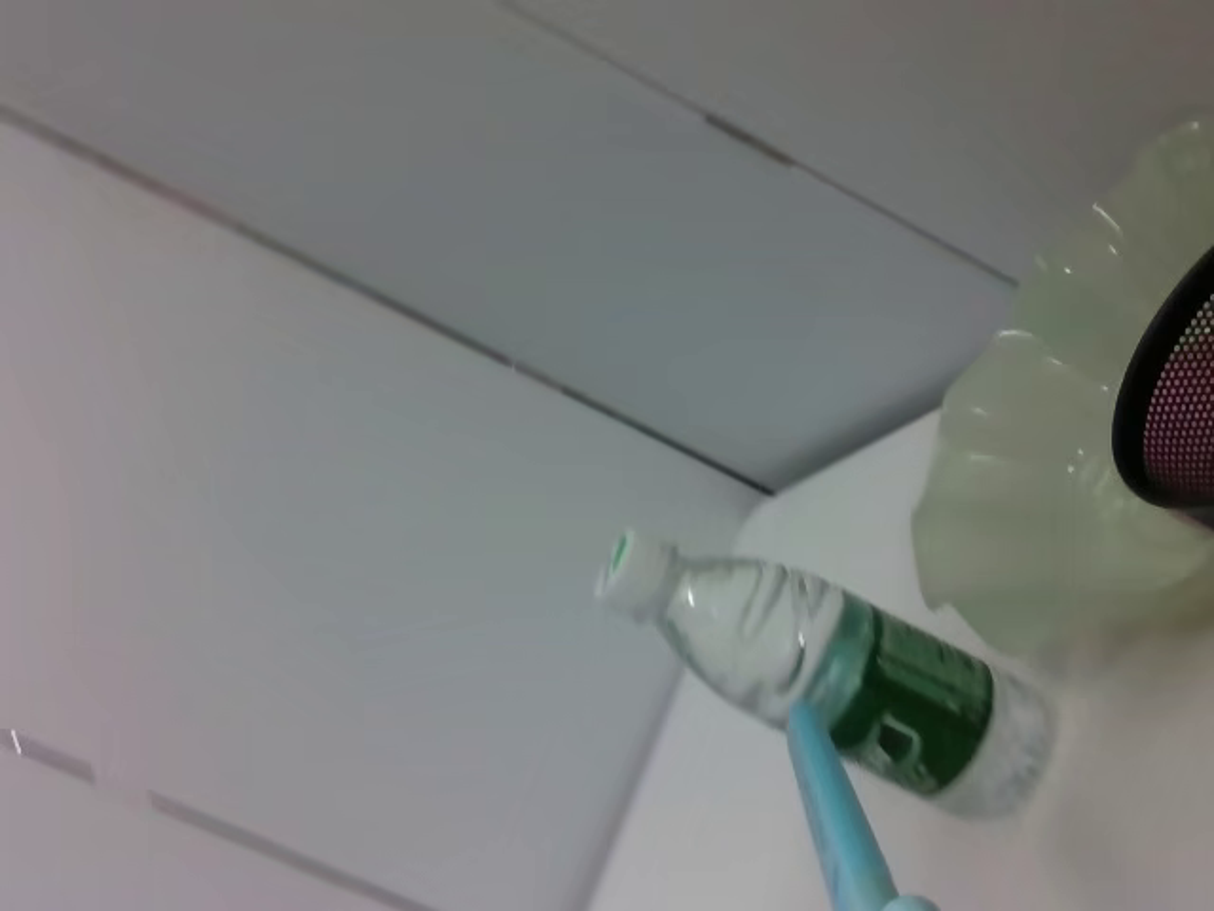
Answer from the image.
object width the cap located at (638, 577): 1.0 inches
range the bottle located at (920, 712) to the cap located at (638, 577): 4.5 inches
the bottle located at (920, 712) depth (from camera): 16.6 inches
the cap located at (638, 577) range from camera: 16.5 inches
